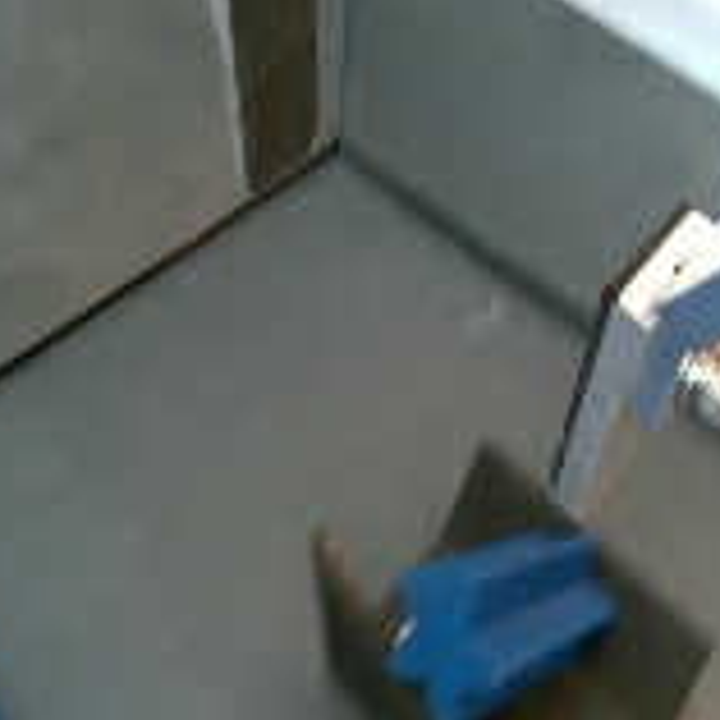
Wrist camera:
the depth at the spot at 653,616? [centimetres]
It's about 28.7 centimetres away.
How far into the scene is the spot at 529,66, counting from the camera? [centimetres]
Roughly 47.3 centimetres.
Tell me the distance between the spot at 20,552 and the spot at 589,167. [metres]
Just about 0.361 metres.
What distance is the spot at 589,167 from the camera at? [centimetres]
The depth is 44.1 centimetres.
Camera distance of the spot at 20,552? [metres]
Around 0.363 metres.
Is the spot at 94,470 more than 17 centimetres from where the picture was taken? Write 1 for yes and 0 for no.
1
